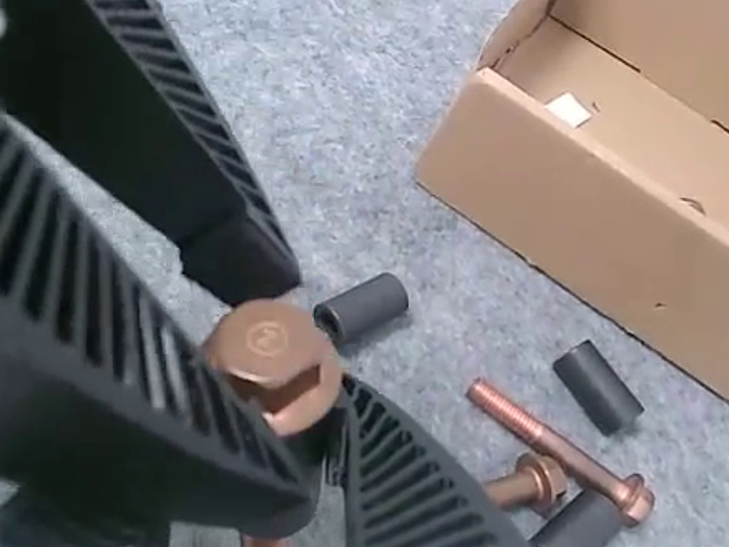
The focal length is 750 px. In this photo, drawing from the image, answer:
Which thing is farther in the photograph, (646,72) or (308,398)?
(646,72)

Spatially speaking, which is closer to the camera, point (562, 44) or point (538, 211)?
point (538, 211)

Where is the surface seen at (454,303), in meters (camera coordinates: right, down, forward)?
(0.037, 0.012, 0.315)

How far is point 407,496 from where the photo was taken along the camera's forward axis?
0.314 feet

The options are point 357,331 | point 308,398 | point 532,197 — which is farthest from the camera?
point 532,197

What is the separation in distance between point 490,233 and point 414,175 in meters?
0.044

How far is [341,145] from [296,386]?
0.254 meters

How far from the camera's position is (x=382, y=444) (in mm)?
105

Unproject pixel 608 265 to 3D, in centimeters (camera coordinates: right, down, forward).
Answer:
(10.1, -0.4, 32.0)

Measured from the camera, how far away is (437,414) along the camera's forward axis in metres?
0.284

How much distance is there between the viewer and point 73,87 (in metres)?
0.098

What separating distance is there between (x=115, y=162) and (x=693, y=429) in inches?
11.46

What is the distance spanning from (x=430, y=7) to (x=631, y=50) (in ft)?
0.398

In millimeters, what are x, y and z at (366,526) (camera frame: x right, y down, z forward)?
(0, 30, 92)

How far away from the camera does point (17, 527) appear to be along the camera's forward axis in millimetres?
85

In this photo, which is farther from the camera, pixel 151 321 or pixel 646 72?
pixel 646 72

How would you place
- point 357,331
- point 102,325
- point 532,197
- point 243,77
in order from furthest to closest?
point 243,77 > point 532,197 > point 357,331 > point 102,325

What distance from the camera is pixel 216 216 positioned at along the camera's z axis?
11.1 cm

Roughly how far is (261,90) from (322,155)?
44 mm

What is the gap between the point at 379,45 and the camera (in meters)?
0.388

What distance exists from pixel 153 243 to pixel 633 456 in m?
0.205

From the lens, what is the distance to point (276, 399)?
0.309ft

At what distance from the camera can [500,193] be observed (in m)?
0.323
